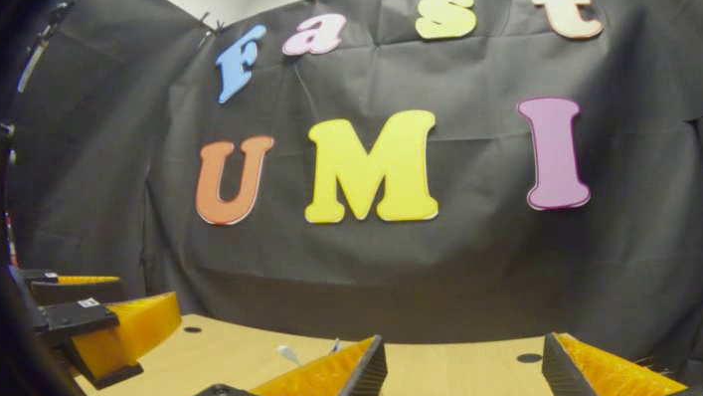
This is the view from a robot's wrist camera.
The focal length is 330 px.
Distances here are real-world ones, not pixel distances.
Going straight from pixel (445, 34) to pixel (251, 176) covers 75.9 cm.
How much farther pixel (445, 34) is than pixel (468, 231) from the camera: 17.1 cm.
Looking at pixel (251, 176) and pixel (481, 310), the one further back is pixel (251, 176).
The camera sees pixel (582, 167) at a depth of 56.6 cm.
